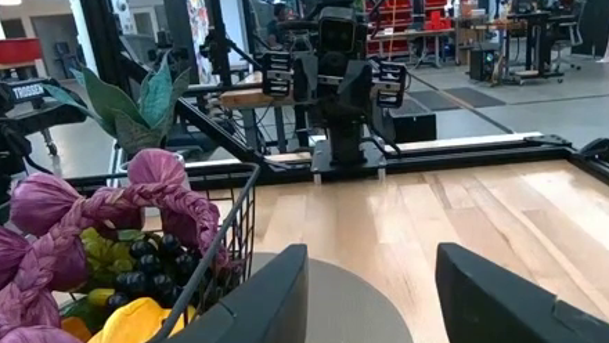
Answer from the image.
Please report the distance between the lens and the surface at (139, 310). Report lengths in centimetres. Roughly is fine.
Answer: Approximately 28 cm
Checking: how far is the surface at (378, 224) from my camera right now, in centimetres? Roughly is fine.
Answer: Approximately 58 cm
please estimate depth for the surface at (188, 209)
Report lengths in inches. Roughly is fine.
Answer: Approximately 15 in
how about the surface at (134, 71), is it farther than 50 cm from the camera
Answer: Yes
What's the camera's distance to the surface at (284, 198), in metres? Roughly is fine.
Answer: Approximately 0.72 m
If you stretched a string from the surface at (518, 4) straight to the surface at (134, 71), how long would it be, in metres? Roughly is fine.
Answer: Approximately 5.63 m
